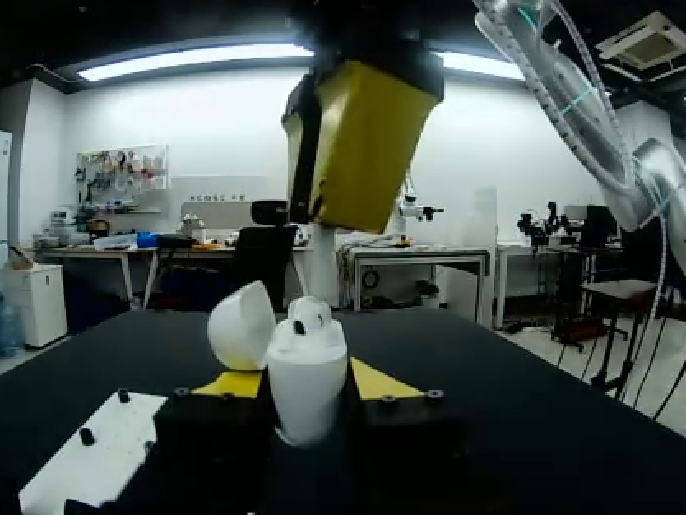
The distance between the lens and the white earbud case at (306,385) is 0.1 m.
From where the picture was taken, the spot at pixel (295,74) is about 3.0 m away.
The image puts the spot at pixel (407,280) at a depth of 3.2 m.
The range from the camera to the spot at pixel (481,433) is 0.3 m.
